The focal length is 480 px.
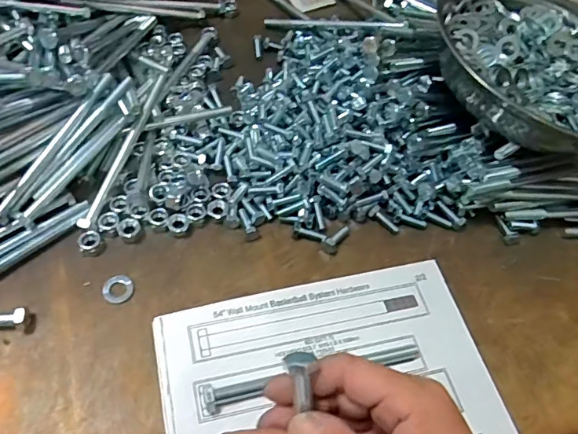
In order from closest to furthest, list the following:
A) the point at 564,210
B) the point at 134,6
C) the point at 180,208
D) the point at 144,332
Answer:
the point at 144,332 < the point at 180,208 < the point at 564,210 < the point at 134,6

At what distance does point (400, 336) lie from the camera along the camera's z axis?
36.3cm

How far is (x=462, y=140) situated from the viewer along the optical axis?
1.529 ft

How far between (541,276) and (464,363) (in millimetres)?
134

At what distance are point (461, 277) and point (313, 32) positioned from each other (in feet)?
1.10

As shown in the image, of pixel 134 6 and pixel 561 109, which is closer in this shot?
pixel 561 109

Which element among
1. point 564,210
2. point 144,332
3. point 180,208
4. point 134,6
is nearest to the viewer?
point 144,332

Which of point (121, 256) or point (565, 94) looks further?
point (565, 94)

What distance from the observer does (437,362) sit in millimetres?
355

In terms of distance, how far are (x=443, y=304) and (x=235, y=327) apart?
0.16m

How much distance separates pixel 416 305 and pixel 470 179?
131mm

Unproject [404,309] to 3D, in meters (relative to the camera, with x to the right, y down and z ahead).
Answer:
(0.089, 0.071, 0.375)

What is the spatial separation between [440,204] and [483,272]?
7.1cm

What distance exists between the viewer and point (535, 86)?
1.458 ft

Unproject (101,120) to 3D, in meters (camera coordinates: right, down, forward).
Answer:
(-0.166, -0.085, 0.417)

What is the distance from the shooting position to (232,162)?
1.463 feet

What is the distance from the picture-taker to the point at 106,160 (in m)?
0.42

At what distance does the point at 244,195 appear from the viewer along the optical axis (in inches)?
17.05

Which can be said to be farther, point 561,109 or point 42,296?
point 561,109

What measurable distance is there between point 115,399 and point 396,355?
0.20 meters

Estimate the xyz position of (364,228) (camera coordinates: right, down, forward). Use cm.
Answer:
(6.8, 1.0, 43.8)

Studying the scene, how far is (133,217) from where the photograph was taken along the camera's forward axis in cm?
40.1

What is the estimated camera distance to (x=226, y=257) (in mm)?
405
